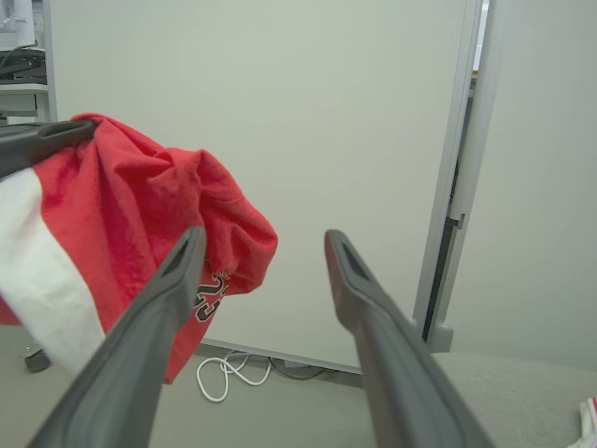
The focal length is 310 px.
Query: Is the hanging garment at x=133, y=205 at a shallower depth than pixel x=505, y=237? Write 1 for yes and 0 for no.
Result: 1
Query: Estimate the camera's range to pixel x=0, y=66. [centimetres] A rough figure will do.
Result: 81 centimetres
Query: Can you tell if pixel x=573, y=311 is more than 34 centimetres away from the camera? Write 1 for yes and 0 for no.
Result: 1
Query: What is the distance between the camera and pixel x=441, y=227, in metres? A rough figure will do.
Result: 0.69 metres
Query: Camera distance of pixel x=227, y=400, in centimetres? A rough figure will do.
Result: 75 centimetres
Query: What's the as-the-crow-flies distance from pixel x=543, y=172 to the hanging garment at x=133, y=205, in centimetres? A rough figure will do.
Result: 75 centimetres
